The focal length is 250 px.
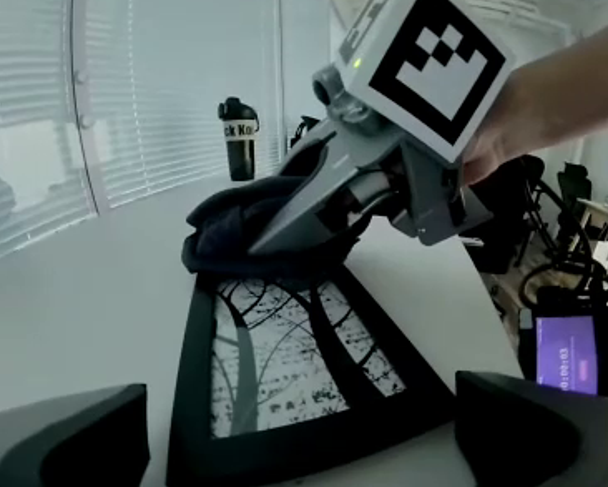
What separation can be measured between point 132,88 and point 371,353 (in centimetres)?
73.7

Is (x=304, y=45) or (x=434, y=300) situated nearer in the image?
(x=434, y=300)

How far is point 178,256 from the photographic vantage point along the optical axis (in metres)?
0.240

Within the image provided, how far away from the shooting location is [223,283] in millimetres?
179

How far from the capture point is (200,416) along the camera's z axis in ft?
0.282

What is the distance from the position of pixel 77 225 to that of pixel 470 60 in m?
0.588

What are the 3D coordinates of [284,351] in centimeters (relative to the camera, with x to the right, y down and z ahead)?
(-0.9, 5.1, 11.1)

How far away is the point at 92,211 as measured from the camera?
17.88 inches

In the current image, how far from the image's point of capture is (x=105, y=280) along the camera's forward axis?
0.197 metres

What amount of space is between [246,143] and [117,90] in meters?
0.345

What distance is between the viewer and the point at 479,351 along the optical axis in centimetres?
12.0

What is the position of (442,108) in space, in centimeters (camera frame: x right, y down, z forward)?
(6.1, -6.0, 9.6)

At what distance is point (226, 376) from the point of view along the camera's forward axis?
0.101 m

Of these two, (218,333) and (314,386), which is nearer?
(314,386)

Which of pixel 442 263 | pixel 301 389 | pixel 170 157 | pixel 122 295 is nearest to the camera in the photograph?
pixel 301 389

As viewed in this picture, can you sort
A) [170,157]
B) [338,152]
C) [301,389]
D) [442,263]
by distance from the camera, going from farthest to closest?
[170,157], [442,263], [338,152], [301,389]

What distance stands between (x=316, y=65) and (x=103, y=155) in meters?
1.553

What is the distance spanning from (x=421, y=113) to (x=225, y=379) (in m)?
0.146

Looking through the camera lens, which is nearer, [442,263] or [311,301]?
[311,301]

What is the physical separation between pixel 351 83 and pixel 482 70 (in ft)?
0.204

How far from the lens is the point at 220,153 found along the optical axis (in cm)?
83.8

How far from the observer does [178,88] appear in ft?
2.061

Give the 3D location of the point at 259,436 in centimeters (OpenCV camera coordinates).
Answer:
(-1.6, 7.3, 7.8)
